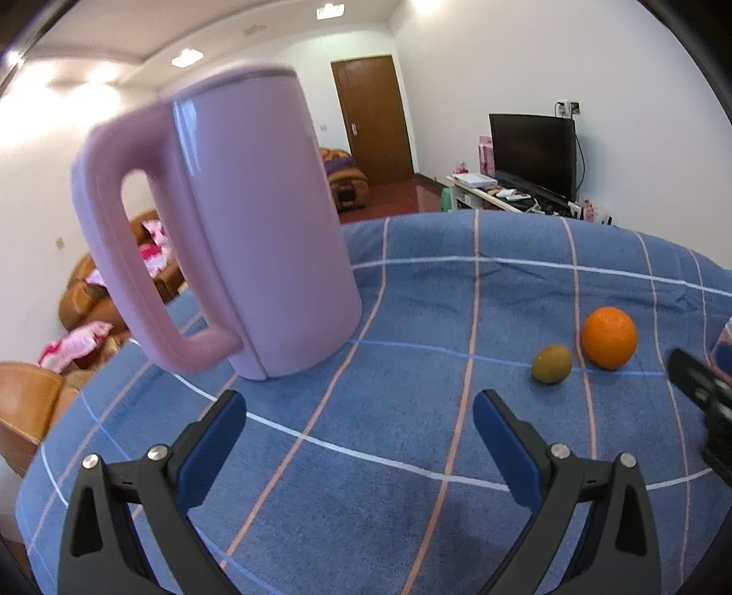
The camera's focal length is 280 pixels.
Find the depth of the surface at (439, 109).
2396 millimetres
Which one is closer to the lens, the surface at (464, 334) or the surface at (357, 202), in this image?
the surface at (464, 334)
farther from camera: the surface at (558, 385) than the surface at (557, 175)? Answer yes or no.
no
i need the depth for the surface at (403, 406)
164 millimetres
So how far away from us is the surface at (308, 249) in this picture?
178 millimetres
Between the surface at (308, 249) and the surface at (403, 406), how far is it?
117 millimetres
